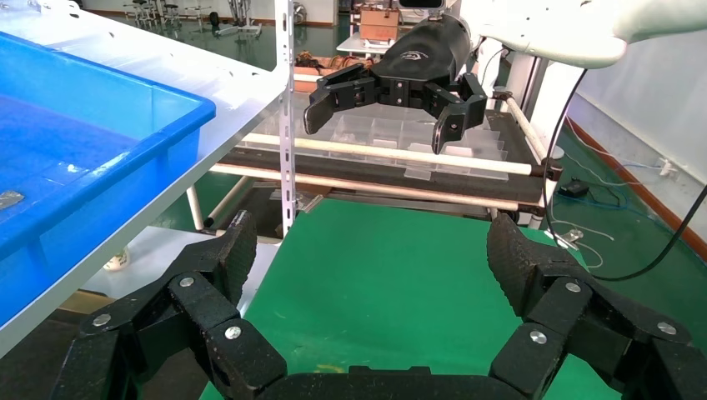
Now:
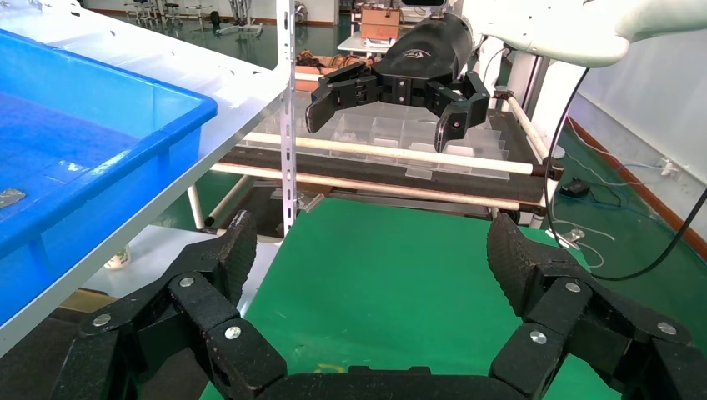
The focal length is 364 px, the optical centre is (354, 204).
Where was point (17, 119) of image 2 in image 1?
[16, 121]
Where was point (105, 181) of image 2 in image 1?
[104, 182]
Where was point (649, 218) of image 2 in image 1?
[647, 218]
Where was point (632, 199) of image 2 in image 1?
[631, 199]
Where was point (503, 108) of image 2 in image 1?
[502, 109]
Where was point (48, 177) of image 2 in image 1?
[47, 178]
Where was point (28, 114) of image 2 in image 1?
[27, 116]
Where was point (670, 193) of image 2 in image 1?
[669, 193]
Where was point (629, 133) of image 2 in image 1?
[628, 134]
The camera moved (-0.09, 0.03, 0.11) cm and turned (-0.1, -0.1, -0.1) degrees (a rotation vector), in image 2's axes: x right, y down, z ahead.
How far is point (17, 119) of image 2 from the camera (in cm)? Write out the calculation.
Same point in image 1: (16, 121)
Lens distortion: small
Without the rotation = (16, 121) rotated by (0.1, 0.1, 0.1) degrees = (17, 120)
Disparity in y = 120 - 119 = 1 px, too small to triangulate
Depth ≈ 38.2 cm
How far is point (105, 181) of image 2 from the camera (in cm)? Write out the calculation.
Same point in image 1: (104, 182)
Lens distortion: small
Without the rotation = (104, 182) rotated by (0.1, 0.1, 0.1) degrees = (105, 181)
Disparity in x = 105 - 105 = 0 px, too small to triangulate
Depth ≈ 24.2 cm
